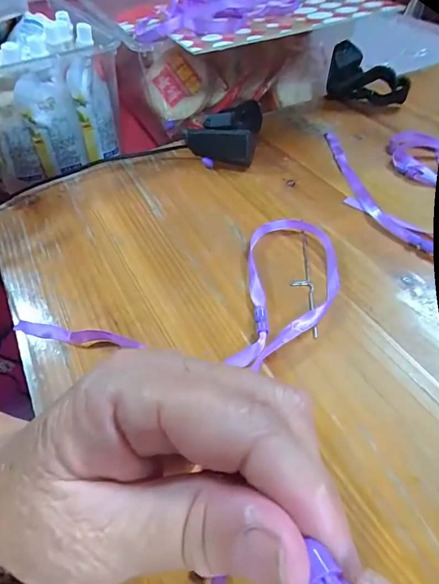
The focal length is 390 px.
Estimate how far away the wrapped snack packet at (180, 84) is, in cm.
47.3
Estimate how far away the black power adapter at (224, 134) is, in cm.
40.3
